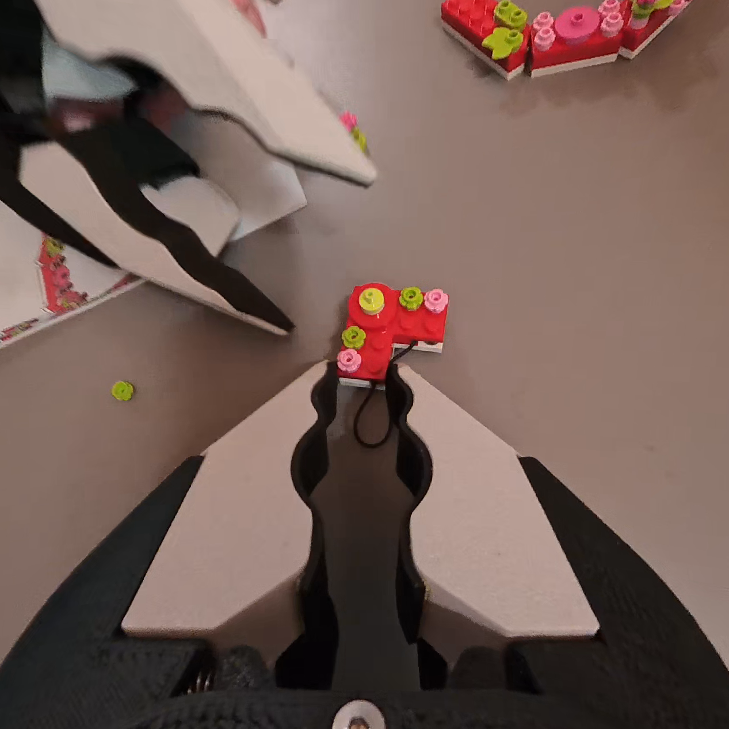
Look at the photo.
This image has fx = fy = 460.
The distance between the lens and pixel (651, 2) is 17.9 cm.
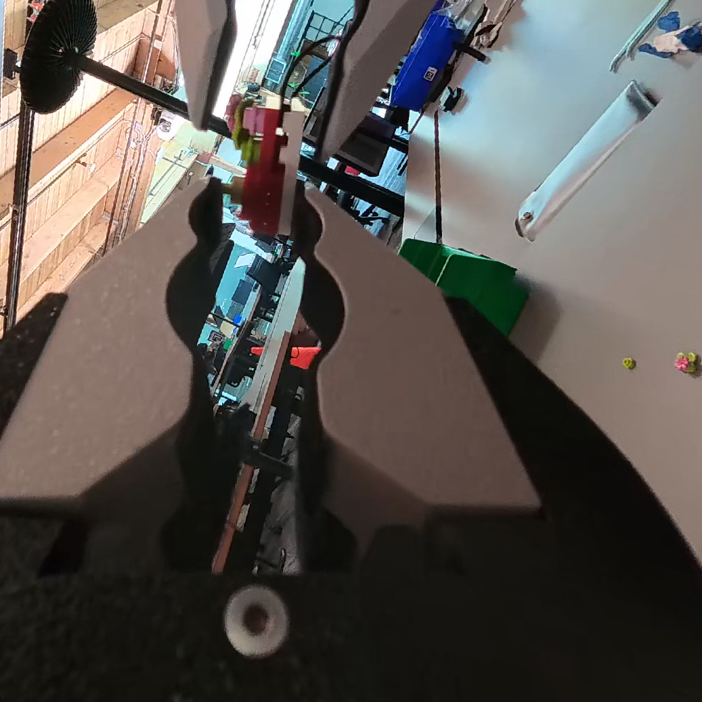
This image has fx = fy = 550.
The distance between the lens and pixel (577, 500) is 7.4 cm.
